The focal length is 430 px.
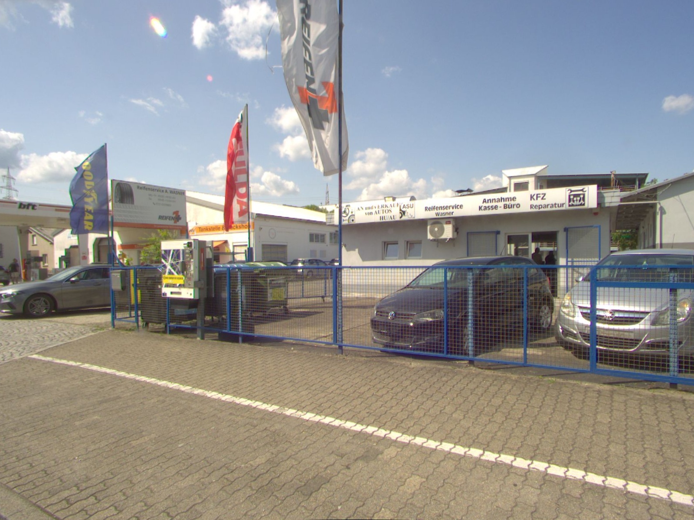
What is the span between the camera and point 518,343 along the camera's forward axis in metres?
6.96

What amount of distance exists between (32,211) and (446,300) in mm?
28695

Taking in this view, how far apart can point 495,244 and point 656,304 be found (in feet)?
30.4

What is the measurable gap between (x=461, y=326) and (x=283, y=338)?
3.59 metres

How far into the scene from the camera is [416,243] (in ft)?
52.5

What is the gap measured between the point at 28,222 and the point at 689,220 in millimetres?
44750

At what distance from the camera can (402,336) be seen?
5.79 meters

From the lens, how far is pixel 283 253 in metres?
32.9

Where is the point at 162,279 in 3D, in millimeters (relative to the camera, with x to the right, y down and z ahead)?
(-3541, 363, 8260)

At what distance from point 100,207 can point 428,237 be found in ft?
42.9

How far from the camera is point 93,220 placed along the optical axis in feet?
56.5

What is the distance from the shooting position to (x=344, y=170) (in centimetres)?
658

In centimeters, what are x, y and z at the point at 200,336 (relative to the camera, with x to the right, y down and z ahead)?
(-279, 141, 817)

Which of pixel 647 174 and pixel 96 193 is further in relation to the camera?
pixel 647 174

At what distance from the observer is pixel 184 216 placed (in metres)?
11.1

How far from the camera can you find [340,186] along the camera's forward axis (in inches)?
246

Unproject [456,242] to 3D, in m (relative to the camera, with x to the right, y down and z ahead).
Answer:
(3.84, -0.58, 14.89)

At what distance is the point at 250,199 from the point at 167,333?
5356 millimetres

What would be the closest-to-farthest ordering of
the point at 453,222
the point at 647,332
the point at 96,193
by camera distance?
the point at 647,332 → the point at 453,222 → the point at 96,193

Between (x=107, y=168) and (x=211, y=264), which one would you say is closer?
(x=211, y=264)

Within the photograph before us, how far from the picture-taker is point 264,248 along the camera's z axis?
102ft

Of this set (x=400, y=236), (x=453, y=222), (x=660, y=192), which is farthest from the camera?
(x=660, y=192)

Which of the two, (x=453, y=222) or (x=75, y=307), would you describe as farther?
(x=453, y=222)
